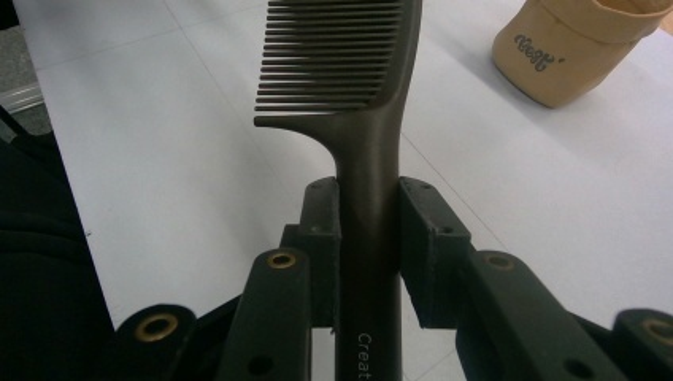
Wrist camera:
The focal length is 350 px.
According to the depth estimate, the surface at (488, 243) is two hundred four millimetres from the camera.
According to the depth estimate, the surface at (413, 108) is two hundred fifty-five millimetres from the camera.
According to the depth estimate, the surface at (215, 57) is two hundred sixty-eight millimetres from the camera.
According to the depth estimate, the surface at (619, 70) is two hundred ninety-three millimetres from the camera.
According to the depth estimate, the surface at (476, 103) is two hundred sixty-two millimetres from the camera.
